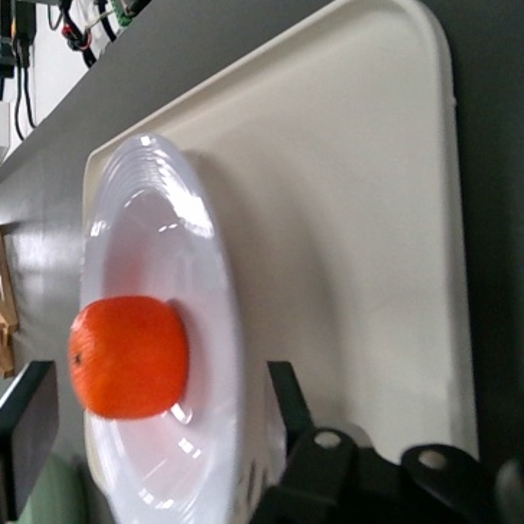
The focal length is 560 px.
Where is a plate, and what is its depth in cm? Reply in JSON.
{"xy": [169, 465], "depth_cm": 33.2}
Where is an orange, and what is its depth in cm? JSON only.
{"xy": [127, 343], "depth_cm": 29.5}
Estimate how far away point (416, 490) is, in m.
0.096
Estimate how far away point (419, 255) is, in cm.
17.1
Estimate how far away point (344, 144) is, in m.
0.206
